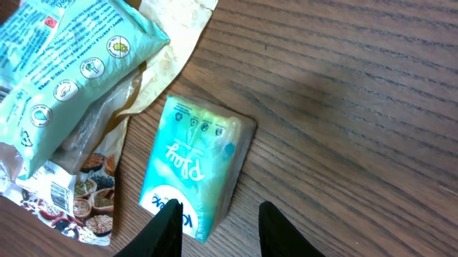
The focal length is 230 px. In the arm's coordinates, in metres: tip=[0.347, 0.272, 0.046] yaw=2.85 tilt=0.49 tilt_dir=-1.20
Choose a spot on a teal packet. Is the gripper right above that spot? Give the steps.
Teal packet: pixel (204, 135)
Going straight down, the gripper lands at: (253, 179)
Gap right in the picture ≈ -0.020 m
Gap up in the picture ≈ 0.029 m
Picture right, in the arm's axes = (cos(yaw), sin(yaw)) = (cos(2.85), sin(2.85)) = (-0.958, 0.287)
Picture up, in the arm's axes = (-sin(yaw), cos(yaw)) = (-0.287, -0.958)
Move = gap right × picture right + gap up × picture up = -0.020 × (-0.958, 0.287) + 0.029 × (-0.287, -0.958) = (0.011, -0.034) m
New position = tip + move = (0.347, 0.272) + (0.011, -0.034) = (0.358, 0.238) m
Length of the move = √(0.011² + (-0.034)²) = 0.036 m
Lined up (within 0.02 m)? 0.036 ≥ 0.02, so no
